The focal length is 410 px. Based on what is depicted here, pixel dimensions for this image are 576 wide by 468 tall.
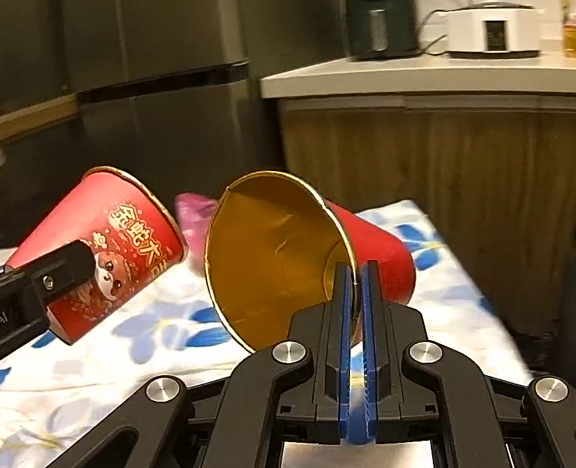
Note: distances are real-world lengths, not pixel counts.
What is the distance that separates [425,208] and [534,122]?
0.321m

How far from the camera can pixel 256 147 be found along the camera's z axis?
956 millimetres

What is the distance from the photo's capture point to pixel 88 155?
1.280 metres

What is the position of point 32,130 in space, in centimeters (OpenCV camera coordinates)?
(-88.2, -30.3, 113.4)

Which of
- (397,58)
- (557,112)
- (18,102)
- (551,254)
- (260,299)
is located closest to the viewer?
(260,299)

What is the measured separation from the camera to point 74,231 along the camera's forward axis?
18.2 cm

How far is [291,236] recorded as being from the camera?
176mm

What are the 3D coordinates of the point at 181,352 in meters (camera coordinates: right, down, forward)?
(-0.094, 0.104, 0.333)

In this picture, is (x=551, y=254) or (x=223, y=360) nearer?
(x=223, y=360)

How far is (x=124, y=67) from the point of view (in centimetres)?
99.3

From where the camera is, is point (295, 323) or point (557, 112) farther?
point (557, 112)

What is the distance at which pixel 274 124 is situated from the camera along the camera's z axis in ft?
3.299

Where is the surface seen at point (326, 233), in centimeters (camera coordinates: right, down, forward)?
(1.7, 0.0, 17.7)

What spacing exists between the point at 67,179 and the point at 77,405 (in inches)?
50.06

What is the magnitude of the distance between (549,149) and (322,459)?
76.1 centimetres

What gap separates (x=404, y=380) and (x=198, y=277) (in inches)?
15.23

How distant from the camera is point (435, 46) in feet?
3.667

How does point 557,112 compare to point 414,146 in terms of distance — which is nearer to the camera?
point 557,112

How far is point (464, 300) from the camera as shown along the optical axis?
0.354 metres

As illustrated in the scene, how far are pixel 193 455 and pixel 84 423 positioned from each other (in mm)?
262

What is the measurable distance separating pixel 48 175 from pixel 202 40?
0.831 meters

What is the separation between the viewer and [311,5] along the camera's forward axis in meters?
1.089

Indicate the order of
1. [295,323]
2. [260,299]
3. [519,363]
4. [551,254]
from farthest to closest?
[551,254] > [519,363] > [260,299] > [295,323]
